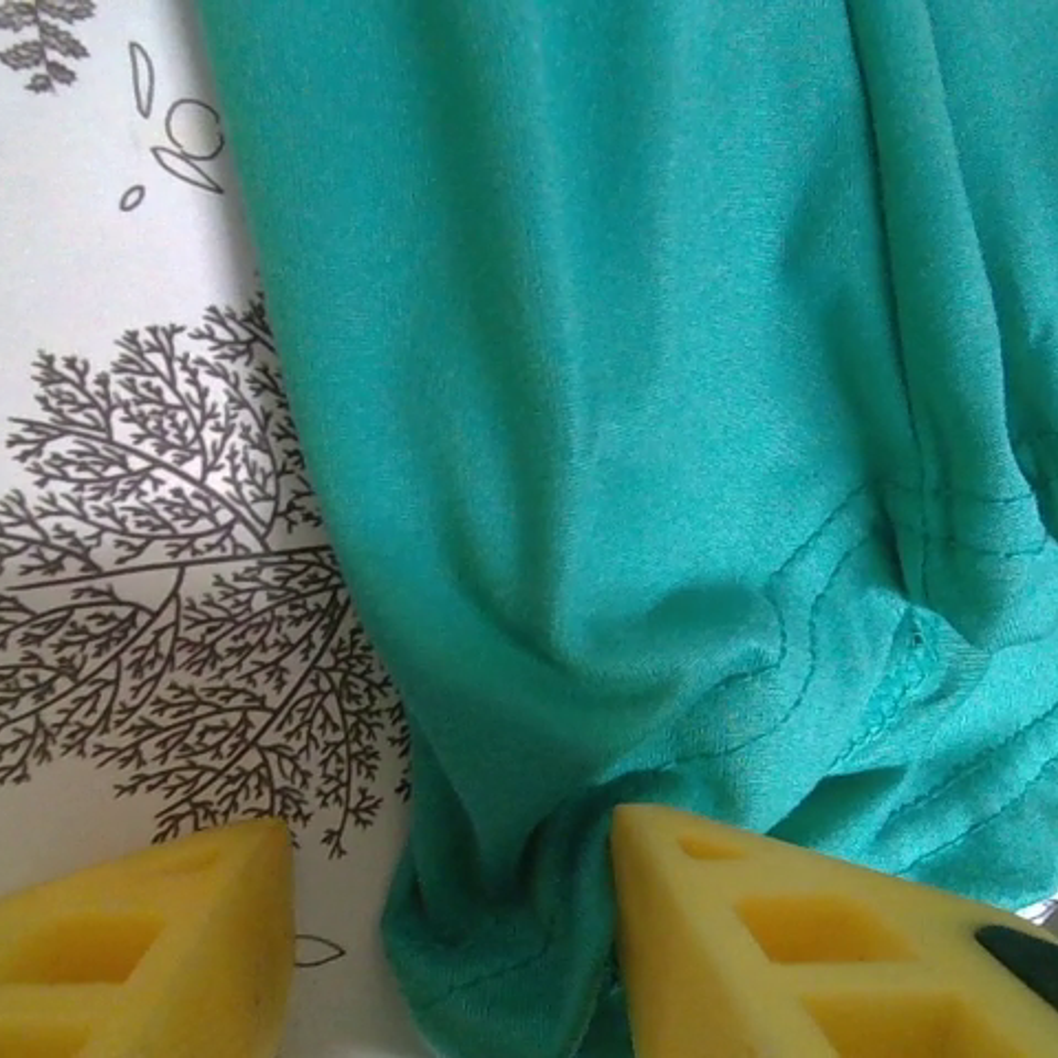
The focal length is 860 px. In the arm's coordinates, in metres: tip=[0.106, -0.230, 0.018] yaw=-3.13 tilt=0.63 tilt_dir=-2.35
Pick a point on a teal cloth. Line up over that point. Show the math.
Teal cloth: pixel (704, 320)
Spot straight below the gripper: (437, 834)
Gap right in the image ≈ 0.034 m
Gap up in the image ≈ 0.060 m
Image right, in the arm's axes = (cos(yaw), sin(yaw)) = (cos(-3.13), sin(-3.13)) = (-1.000, -0.012)
Image up, in the arm's axes = (-sin(yaw), cos(yaw)) = (0.012, -1.000)
Move = gap right × image right + gap up × image up = 0.034 × (-1.000, -0.012) + 0.060 × (0.012, -1.000) = (-0.033, -0.060) m
New position = tip + move = (0.106, -0.230) + (-0.033, -0.060) = (0.073, -0.290) m
Distance to move = √((-0.033)² + (-0.060)²) = 0.068 m
Lined up before moving (within 0.02 m)? 0.068 ≥ 0.02, so no
